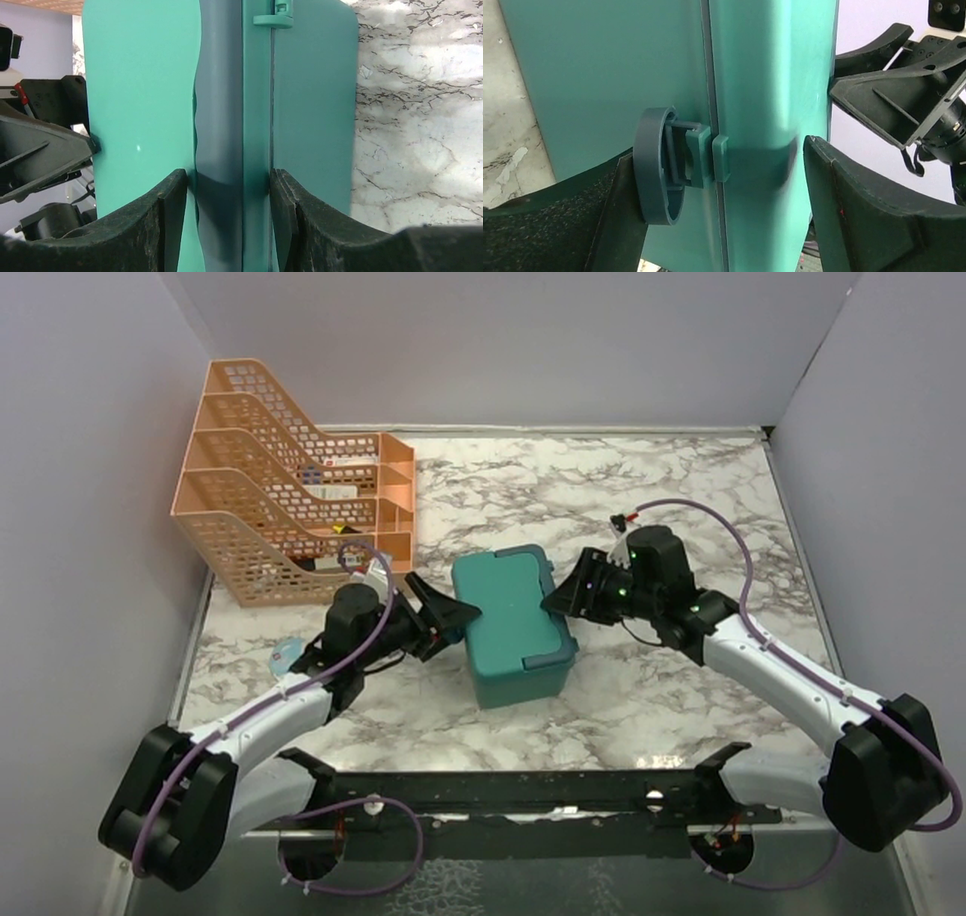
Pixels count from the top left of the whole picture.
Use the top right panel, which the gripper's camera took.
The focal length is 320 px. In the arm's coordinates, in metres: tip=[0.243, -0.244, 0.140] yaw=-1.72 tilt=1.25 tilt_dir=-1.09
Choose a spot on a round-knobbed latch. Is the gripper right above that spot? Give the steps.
Round-knobbed latch: at (676, 172)
Spot straight below the gripper: (732, 142)
Gap right in the picture ≈ -0.031 m
Gap up in the picture ≈ -0.002 m
Picture right, in the arm's axes = (cos(yaw), sin(yaw)) = (cos(-1.72), sin(-1.72)) = (-0.149, -0.989)
Picture up, in the arm's axes = (-sin(yaw), cos(yaw)) = (0.989, -0.149)
Move = gap right × picture right + gap up × picture up = -0.031 × (-0.149, -0.989) + (-0.002) × (0.989, -0.149) = (0.003, 0.031) m
New position = tip + move = (0.243, -0.244) + (0.003, 0.031) = (0.246, -0.213) m
Length of the move = √(0.003² + 0.031²) = 0.031 m
Lined up (within 0.02 m)? 0.031 ≥ 0.02, so no
